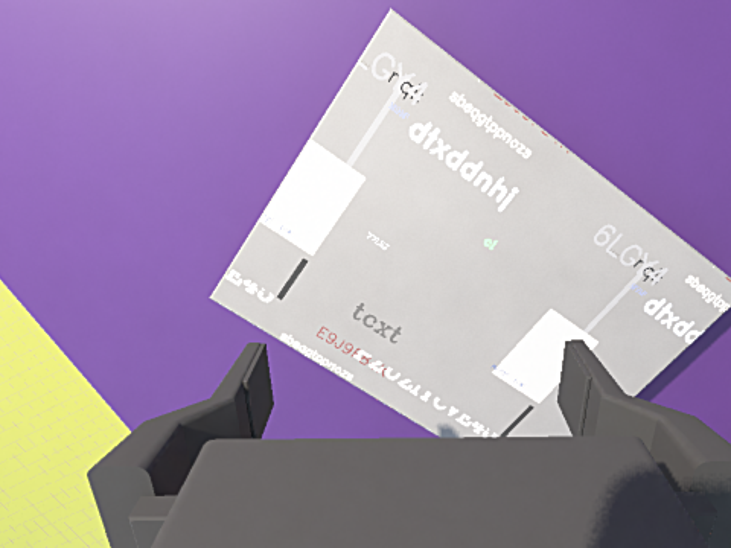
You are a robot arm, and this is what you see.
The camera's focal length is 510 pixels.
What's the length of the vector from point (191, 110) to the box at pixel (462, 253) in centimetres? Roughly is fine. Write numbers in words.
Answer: fourteen centimetres
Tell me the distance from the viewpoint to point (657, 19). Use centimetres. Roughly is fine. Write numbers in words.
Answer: twenty centimetres
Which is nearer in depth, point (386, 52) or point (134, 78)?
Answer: point (386, 52)
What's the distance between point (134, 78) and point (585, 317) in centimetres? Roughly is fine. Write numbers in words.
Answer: twenty-three centimetres
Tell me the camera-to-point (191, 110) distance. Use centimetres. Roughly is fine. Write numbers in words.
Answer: twenty-four centimetres
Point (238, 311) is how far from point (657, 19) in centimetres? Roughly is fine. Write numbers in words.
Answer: twenty-three centimetres
